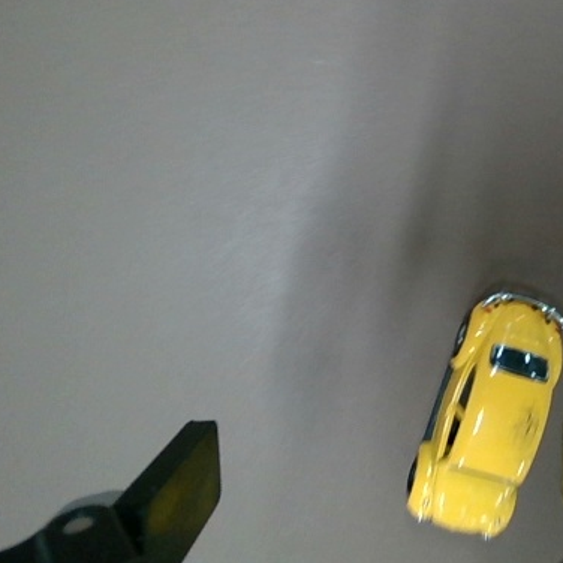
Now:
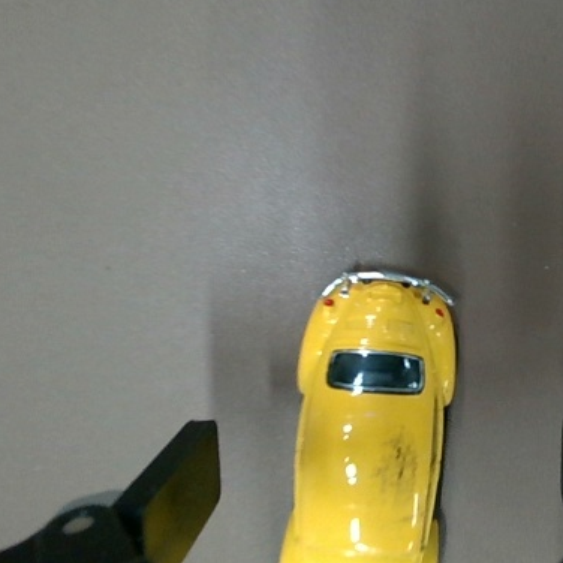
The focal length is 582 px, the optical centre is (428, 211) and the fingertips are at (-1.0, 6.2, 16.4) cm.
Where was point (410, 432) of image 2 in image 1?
[537, 406]
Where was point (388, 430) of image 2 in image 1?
[525, 401]
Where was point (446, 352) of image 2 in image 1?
[558, 358]
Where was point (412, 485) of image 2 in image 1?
[532, 439]
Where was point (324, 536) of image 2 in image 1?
[469, 460]
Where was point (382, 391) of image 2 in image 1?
[521, 375]
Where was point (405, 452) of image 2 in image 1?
[532, 418]
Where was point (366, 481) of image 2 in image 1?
[506, 430]
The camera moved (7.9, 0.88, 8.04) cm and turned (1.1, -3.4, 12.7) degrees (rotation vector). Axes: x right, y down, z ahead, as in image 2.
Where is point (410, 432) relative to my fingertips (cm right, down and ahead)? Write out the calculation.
Same point in image 1: (537, 406)
Lens distortion: small
Corrected for the turn = (537, 406) rotated by (-1.1, 3.4, -12.7) degrees = (616, 388)
Disparity in x = 616 - 410 = 206 px
Pixels from centre = 616 - 428 = 188 px
Depth = (focal length · move right - pixels from centre · move ahead) / disparity = (582 · 7.9 - 188 · 8.04) / 206 = (4597.8 - 1511.52) / 206 = 3086.28 / 206 = 15.0 cm
Right of the camera = (x - centre x) · depth / focal length = (410 - 428) · 15.0 / 582 = -0.5 cm
Down from the camera = (y - centre y) · depth / focal length = (432 - 211) · 15.0 / 582 = 5.7 cm
From the fingertips = (right, down, depth) - fingertips = (-0.5, 5.7, 15.0) - (-1.0, 6.2, 16.4) = (0.5, -0.5, -1.4) cm
Is that point where the fingertips would close? yes
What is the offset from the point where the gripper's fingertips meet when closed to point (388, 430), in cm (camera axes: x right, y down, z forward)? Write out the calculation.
Same point in image 1: (525, 401)
Lens distortion: small
Corrected for the turn = (525, 401) rotated by (-1.1, 3.4, -12.7) degrees = (603, 386)
Disparity in x = 603 - 388 = 215 px
Pixels from centre = 603 - 428 = 175 px
Depth = (focal length · move right - pixels from centre · move ahead) / disparity = (582 · 7.9 - 175 · 8.04) / 215 = (4597.8 - 1407) / 215 = 3190.8 / 215 = 14.8 cm
Right of the camera = (x - centre x) · depth / focal length = (388 - 428) · 14.8 / 582 = -1.0 cm
Down from the camera = (y - centre y) · depth / focal length = (430 - 211) · 14.8 / 582 = 5.6 cm
From the fingertips = (right, down, depth) - fingertips = (-1.0, 5.6, 14.8) - (-1.0, 6.2, 16.4) = (0.0, -0.6, -1.6) cm
Is that point where the fingertips would close? yes
